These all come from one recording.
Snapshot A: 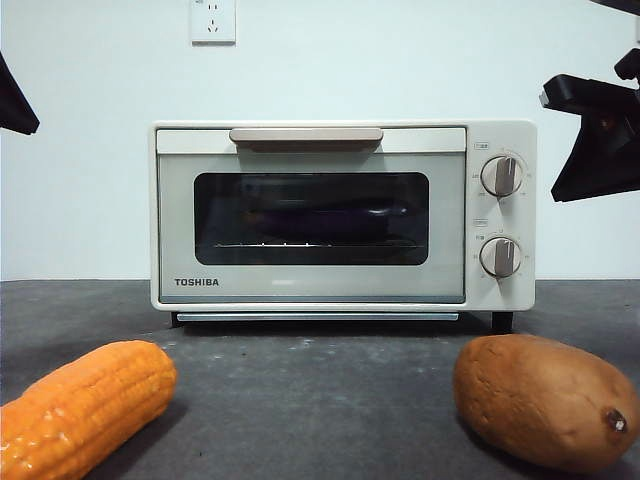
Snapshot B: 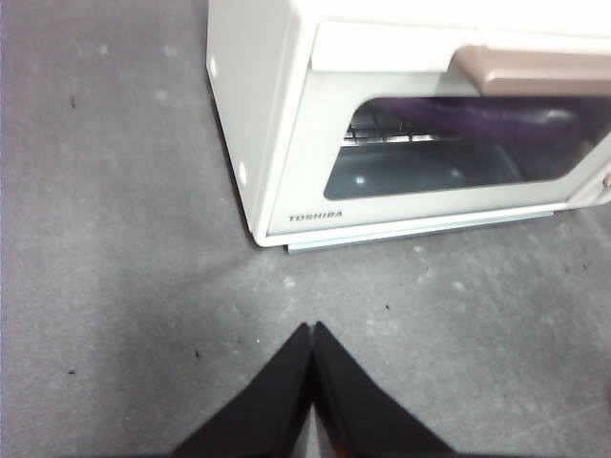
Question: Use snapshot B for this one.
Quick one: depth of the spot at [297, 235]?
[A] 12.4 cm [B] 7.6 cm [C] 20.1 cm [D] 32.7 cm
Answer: [D] 32.7 cm

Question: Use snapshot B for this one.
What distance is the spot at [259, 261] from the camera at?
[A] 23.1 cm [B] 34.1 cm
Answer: [B] 34.1 cm

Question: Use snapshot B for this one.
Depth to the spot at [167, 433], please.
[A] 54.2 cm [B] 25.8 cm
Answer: [B] 25.8 cm

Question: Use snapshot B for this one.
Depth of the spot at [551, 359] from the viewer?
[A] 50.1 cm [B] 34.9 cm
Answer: [B] 34.9 cm

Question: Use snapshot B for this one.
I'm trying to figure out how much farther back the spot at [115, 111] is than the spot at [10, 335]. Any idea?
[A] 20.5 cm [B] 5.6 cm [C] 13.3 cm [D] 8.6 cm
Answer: [C] 13.3 cm

